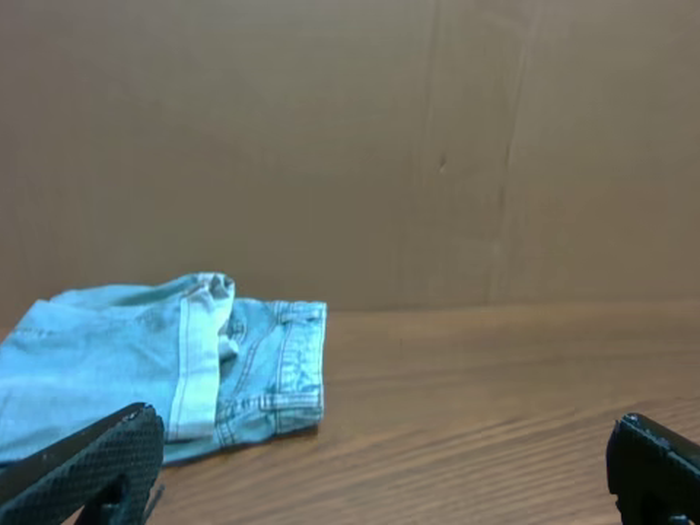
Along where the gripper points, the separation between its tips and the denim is 268 mm.
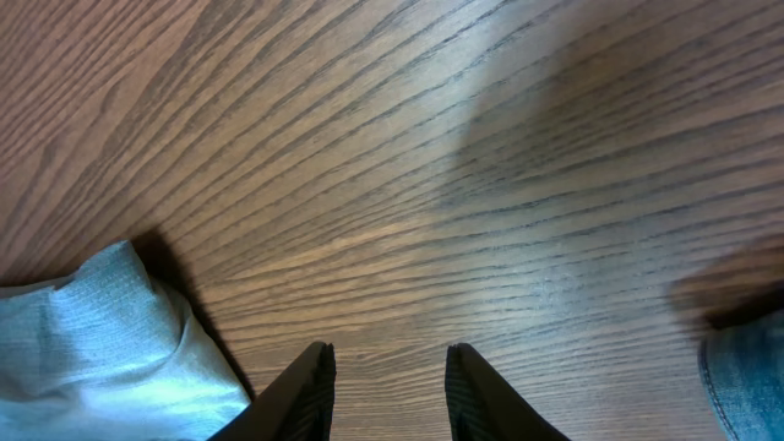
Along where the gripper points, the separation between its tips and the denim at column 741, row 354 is 34 mm.
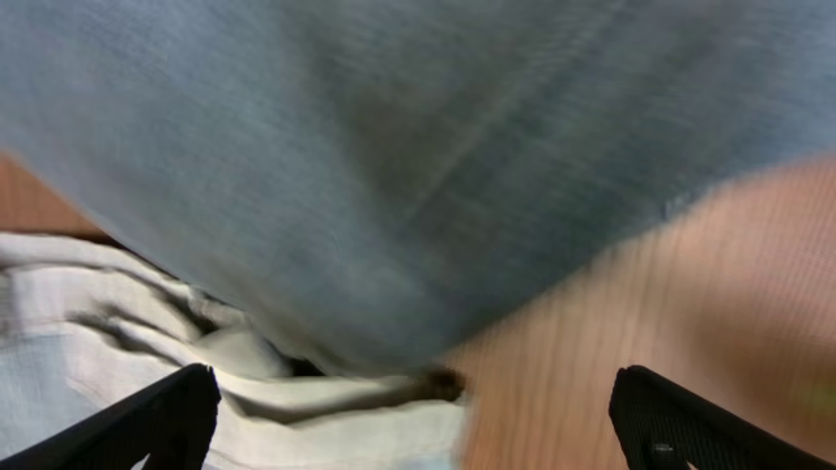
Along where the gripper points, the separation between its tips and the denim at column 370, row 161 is 125 mm.
